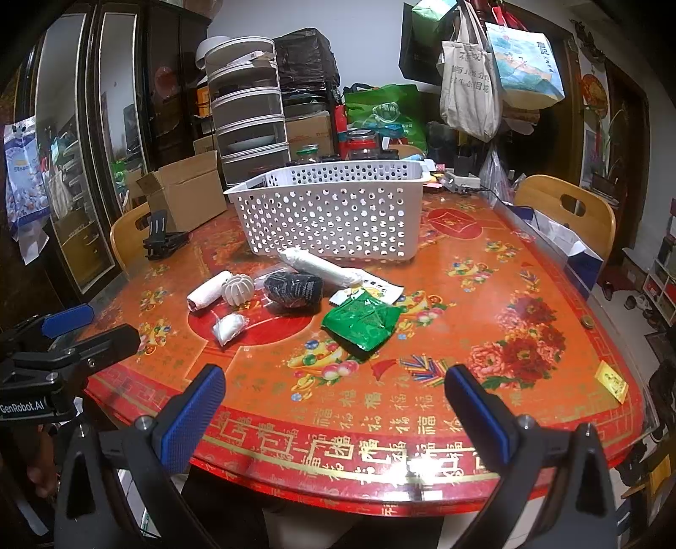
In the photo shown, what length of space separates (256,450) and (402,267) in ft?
0.95

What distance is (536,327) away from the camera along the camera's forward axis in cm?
22.8

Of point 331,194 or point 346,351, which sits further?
point 331,194

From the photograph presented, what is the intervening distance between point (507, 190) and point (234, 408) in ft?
3.46

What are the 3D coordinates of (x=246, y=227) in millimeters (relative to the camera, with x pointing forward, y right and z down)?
(389, -140, -99)

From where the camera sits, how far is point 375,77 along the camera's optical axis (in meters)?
1.11

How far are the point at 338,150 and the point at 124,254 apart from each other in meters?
1.02

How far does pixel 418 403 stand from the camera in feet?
0.62

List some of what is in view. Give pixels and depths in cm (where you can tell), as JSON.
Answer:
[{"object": "white perforated basket", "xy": [334, 211], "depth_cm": 32.5}, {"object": "long white roll", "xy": [321, 264], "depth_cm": 29.3}, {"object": "yellow card", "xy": [611, 380]}, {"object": "green packet", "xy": [361, 321], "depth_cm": 25.5}]

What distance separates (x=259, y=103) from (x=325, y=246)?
61.0cm

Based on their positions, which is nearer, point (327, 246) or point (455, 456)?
point (455, 456)

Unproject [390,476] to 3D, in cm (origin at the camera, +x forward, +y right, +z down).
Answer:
(14.4, 3.9, 12.9)

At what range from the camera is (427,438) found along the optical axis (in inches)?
6.43

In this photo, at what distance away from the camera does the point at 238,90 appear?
628mm

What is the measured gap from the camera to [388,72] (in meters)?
1.08

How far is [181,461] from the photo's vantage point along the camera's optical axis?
6.1 cm

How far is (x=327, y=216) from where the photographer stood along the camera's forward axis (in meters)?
0.33

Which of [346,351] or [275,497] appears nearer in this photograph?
[275,497]
